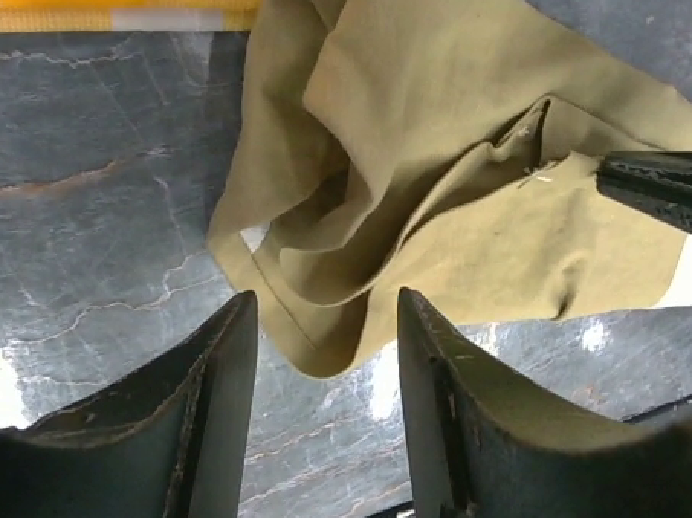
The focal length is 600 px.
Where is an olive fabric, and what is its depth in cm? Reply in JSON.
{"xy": [431, 124], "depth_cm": 15.7}
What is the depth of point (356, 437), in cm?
23.6
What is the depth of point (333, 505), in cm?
25.3
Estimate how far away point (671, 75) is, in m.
0.207
